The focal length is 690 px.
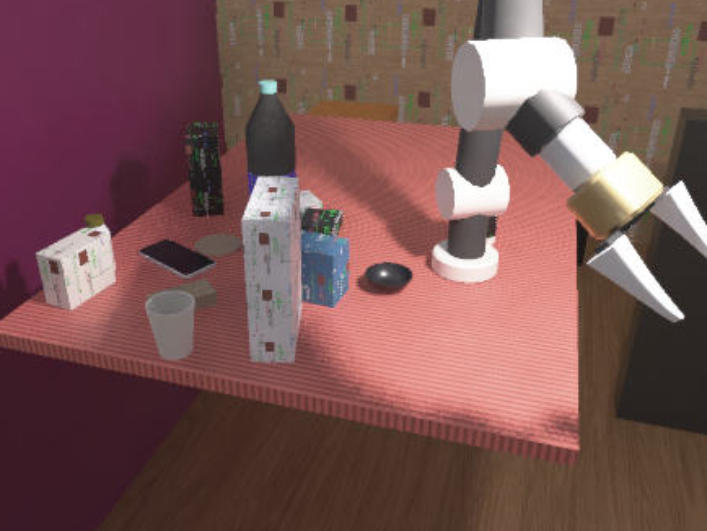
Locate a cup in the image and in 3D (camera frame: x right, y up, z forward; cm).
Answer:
(171, 326), at (-25.3, -8.5, 95.1)

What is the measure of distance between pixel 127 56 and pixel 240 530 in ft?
4.095

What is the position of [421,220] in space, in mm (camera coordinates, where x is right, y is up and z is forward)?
(139, 93, 1423)

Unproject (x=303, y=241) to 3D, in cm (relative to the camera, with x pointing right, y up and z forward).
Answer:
(-8.1, 3.9, 111.4)

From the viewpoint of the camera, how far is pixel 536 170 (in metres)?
1.690

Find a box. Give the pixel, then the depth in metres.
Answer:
(75, 267), 1.087 metres

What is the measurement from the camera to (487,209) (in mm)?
1150

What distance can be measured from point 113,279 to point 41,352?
18.8 centimetres

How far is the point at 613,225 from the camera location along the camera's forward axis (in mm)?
657

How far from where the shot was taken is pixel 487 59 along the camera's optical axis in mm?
656

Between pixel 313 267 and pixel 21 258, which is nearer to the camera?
pixel 313 267

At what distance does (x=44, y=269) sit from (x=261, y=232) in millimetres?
424

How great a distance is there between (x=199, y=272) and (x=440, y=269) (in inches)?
16.69

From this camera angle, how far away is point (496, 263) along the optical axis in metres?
1.203

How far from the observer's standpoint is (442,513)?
6.207 feet

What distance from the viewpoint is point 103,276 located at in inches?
45.31

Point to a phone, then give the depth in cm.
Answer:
(176, 258), 124.6 cm

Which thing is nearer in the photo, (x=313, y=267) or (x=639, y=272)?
(x=639, y=272)

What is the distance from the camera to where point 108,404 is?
1.779 m
